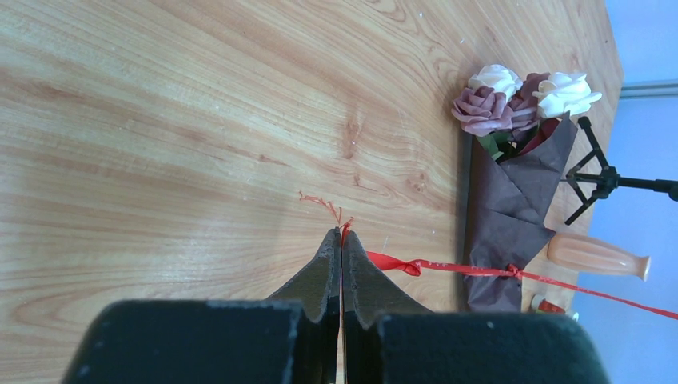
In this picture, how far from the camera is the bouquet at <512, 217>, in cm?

33.4 cm

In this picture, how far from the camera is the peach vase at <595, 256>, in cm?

52.9 cm

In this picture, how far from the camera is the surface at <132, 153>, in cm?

14.7 cm

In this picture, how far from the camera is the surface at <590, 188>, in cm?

60.7 cm

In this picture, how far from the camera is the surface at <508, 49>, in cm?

37.2 cm

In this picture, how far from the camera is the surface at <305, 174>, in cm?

21.2 cm

